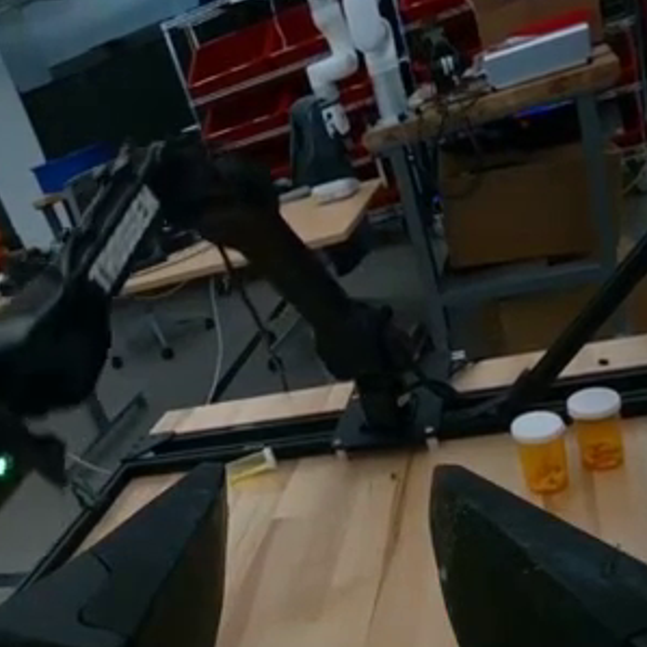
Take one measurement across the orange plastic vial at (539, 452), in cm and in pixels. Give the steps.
True size ≈ 7.5 cm
Endpoints: (535, 411), (544, 491)
Apparent size = √((544 - 535)² + (491 - 411)²) = 81 px
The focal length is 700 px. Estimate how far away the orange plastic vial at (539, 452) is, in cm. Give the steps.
Distance = focal length · true size / apparent size = 700 · 7.5 / 81 = 64.8 cm
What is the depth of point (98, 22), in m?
4.73
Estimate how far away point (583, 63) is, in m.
2.03
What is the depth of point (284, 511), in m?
0.77
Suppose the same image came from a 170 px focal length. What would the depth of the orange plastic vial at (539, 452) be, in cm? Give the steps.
Distance = focal length · true size / apparent size = 170 · 7.5 / 81 = 15.7 cm
